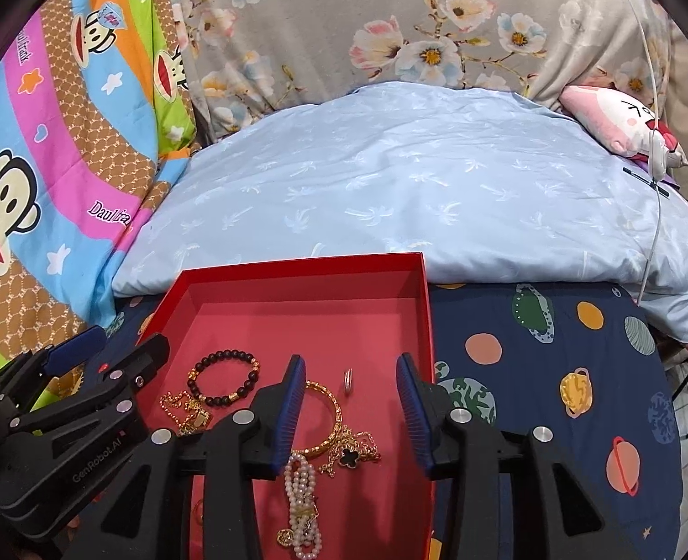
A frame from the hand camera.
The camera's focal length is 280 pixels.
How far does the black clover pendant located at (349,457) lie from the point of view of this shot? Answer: Roughly 6.0 inches from the viewpoint.
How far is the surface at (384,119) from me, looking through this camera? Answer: About 23.9 inches.
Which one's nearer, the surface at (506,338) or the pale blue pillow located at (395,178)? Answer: the surface at (506,338)
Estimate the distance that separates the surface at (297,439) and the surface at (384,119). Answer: I get 26.7 inches.
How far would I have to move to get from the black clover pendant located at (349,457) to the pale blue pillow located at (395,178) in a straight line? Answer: Approximately 12.7 inches.
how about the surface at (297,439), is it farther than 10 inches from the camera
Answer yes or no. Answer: No.
